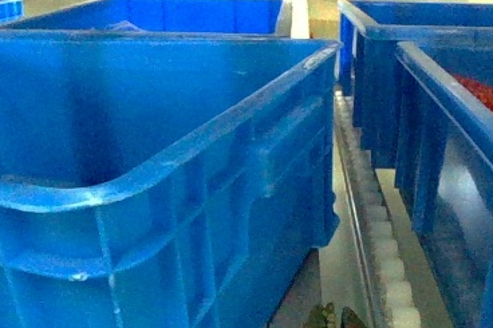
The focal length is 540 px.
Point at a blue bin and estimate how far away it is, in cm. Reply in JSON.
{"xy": [111, 8], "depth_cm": 95.9}
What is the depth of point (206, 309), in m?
0.24
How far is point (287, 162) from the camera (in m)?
0.30
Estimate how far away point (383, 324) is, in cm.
41.2
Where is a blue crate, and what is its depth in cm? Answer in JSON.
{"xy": [73, 242], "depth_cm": 18.2}
